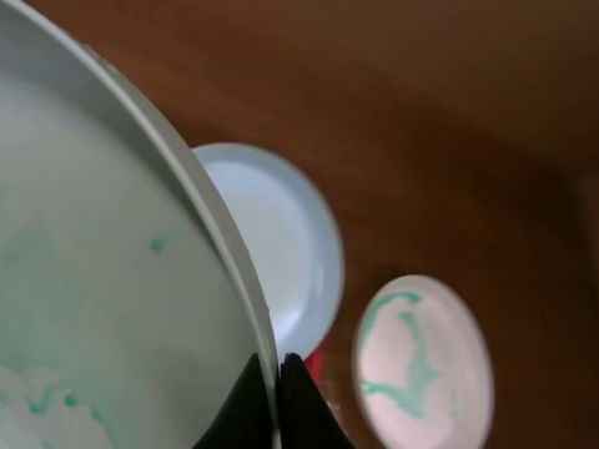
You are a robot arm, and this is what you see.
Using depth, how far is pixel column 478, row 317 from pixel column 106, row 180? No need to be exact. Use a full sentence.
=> The vector from pixel column 478, row 317 to pixel column 106, row 180 has a length of 49 centimetres.
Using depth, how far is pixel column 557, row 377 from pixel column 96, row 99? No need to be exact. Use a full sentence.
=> The vector from pixel column 557, row 377 to pixel column 96, row 99 has a length of 63 centimetres.
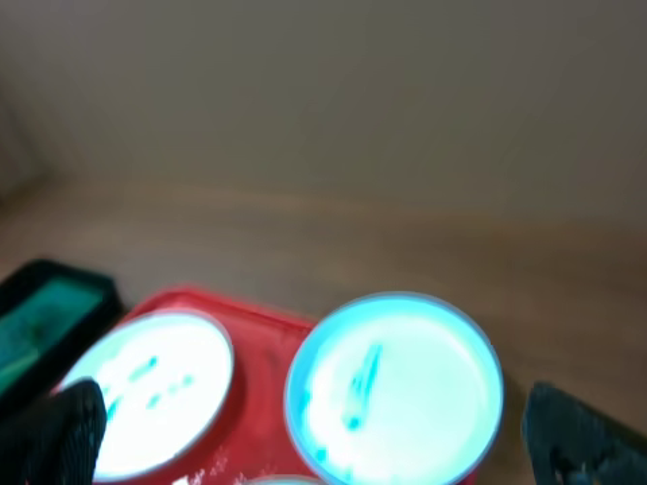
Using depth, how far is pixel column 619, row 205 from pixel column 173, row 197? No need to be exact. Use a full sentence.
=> The vector from pixel column 619, row 205 to pixel column 173, row 197 has a length of 66 centimetres.
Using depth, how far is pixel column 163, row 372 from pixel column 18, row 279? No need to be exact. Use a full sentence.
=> The vector from pixel column 163, row 372 to pixel column 18, row 279 has a length of 30 centimetres.
